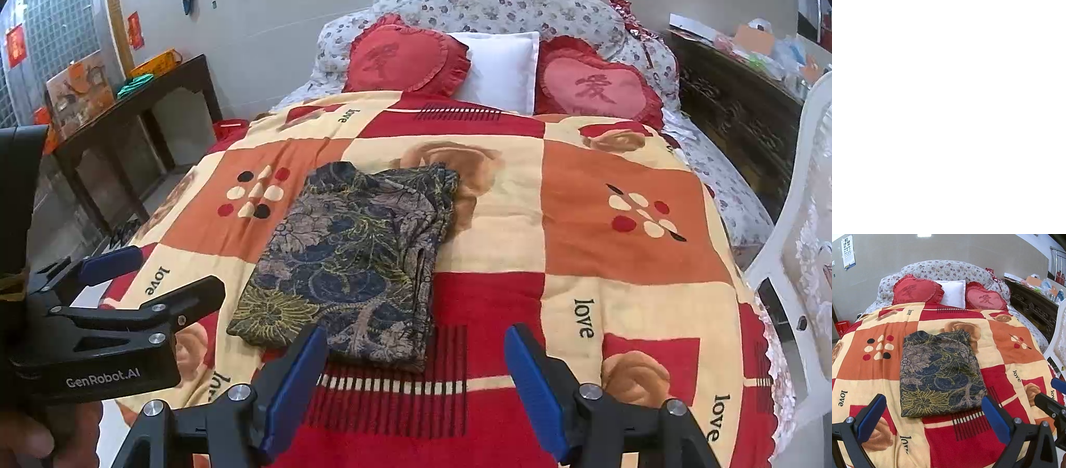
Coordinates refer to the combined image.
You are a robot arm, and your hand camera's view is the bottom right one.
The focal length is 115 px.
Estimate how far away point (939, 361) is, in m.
0.319
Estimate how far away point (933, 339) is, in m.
0.389
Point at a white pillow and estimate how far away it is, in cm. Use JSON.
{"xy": [955, 292], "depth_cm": 78.9}
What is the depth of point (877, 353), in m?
0.369
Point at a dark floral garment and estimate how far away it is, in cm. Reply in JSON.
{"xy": [939, 374], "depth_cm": 29.8}
